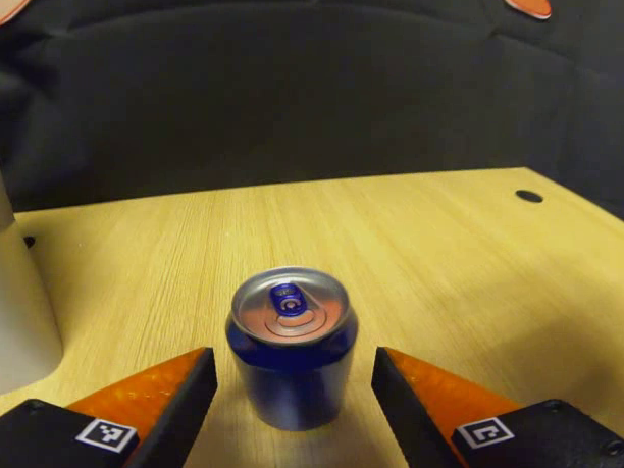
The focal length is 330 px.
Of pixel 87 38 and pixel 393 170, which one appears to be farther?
pixel 393 170

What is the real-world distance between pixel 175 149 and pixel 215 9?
25.0cm

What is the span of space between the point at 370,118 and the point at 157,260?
1.339 feet

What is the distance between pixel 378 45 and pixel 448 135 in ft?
0.790

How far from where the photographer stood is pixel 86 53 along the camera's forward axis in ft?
1.014

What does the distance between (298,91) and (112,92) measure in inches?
10.99

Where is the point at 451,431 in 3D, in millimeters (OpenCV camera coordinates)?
(42, 66, 73)

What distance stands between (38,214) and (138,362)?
17.09 inches

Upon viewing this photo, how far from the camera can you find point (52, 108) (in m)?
0.345

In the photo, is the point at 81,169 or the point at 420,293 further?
the point at 81,169

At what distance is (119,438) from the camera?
5.8 centimetres

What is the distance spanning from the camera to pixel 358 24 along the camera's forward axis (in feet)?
1.265

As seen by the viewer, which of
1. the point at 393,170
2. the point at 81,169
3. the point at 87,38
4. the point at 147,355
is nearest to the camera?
the point at 147,355

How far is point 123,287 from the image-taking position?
32.0 centimetres

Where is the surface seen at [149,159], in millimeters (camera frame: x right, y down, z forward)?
(-257, -132, 458)

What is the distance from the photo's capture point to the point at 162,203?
0.488 m

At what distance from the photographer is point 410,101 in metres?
0.498

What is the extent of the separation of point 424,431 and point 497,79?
649mm

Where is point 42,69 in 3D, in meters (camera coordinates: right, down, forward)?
(-0.396, -0.271, 0.296)

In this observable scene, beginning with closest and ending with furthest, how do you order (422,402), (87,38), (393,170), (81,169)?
(422,402) < (87,38) < (81,169) < (393,170)

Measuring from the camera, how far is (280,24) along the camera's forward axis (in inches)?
14.26

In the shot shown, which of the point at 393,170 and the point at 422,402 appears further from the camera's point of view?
the point at 393,170

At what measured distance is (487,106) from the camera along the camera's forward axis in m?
0.525
